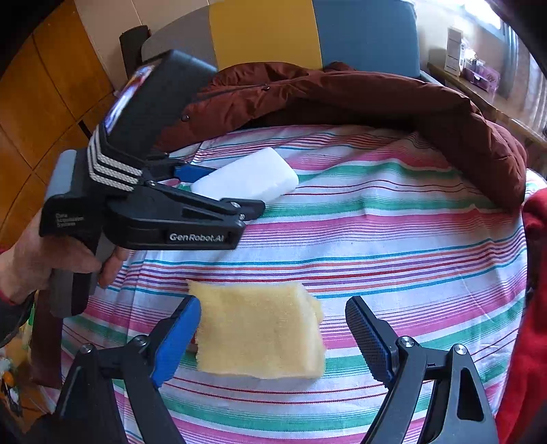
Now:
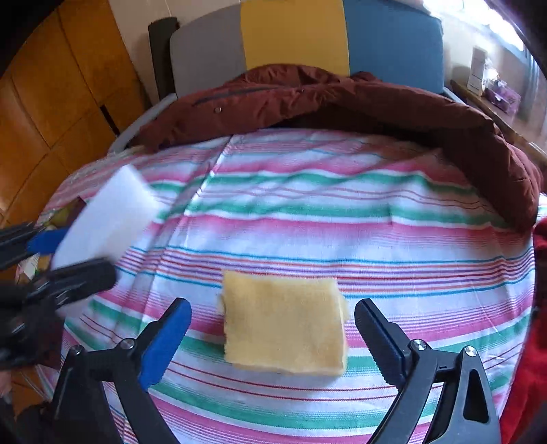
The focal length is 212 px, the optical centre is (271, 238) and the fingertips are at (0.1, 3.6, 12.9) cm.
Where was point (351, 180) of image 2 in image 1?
[321, 175]
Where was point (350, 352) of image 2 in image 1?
[328, 353]
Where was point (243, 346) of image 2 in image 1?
[215, 355]
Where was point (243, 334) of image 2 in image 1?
[214, 343]
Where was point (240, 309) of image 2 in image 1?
[210, 318]
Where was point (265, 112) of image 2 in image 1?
[232, 114]
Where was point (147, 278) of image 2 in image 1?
[129, 293]
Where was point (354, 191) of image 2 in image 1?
[325, 186]
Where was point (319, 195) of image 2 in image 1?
[288, 195]
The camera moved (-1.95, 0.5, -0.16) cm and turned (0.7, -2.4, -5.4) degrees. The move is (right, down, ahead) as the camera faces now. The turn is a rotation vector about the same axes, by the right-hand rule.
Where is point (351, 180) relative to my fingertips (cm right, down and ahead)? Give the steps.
Match in image 1: (321, 175)
Lens distortion: too large to triangulate
Depth by eye ≈ 21.9 cm
Right of the camera ≈ 9.0 cm
Down from the camera ≈ -6.5 cm
From the fingertips = (right, down, depth) - fingertips = (9.0, -6.5, 21.9) - (0.1, 3.6, 12.9) = (8.9, -10.1, 9.0) cm
Would closing now pinch that exact spot? no
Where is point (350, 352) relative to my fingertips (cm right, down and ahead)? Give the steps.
Match in image 1: (328, 353)
Lens distortion: too large to triangulate
Depth by eye ≈ 13.2 cm
Right of the camera ≈ 5.9 cm
Down from the camera ≈ 8.4 cm
From the fingertips = (right, down, depth) - fingertips = (5.9, 8.4, 13.2) - (0.1, 3.6, 12.9) = (5.8, 4.8, 0.3) cm
Would closing now pinch that exact spot? no
